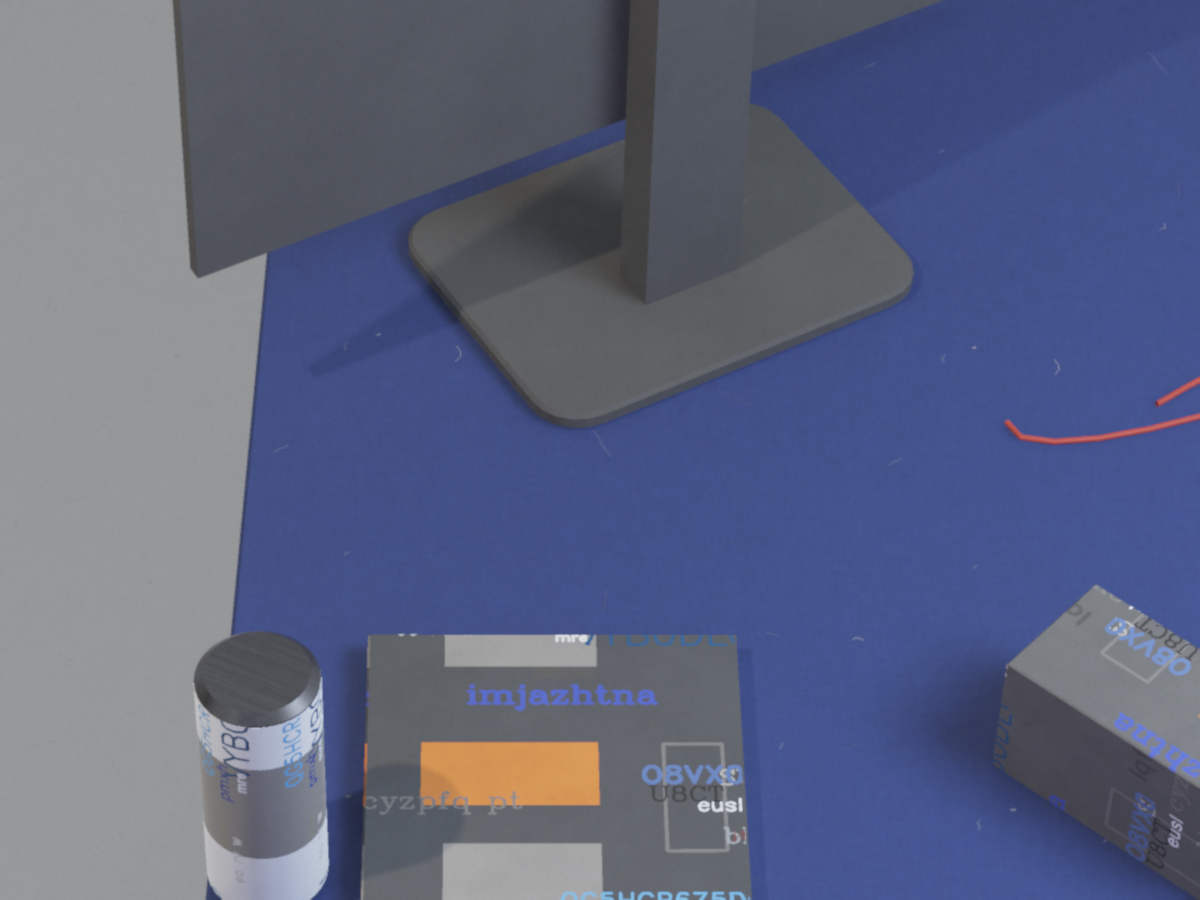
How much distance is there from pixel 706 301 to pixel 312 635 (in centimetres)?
28.9

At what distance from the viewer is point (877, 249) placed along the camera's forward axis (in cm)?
204.8

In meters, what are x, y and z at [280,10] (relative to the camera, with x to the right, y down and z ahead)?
(-0.142, -0.196, 1.788)

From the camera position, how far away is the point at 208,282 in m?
3.355

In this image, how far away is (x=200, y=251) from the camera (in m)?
1.860

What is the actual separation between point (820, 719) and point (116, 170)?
173.0 cm

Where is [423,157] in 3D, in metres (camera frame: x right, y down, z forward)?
(-0.083, -0.138, 1.899)

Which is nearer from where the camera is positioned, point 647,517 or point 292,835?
point 292,835

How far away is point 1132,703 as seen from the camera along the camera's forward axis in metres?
1.758

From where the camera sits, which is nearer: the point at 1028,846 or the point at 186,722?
the point at 1028,846

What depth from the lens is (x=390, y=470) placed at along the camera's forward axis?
76.53 inches

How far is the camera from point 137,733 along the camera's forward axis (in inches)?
118.45

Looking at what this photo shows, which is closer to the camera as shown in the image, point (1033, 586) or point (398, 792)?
point (398, 792)

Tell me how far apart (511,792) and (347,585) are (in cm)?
15.7

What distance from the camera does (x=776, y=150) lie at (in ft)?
6.889

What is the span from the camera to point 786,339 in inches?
78.83

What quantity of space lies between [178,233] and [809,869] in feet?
5.641
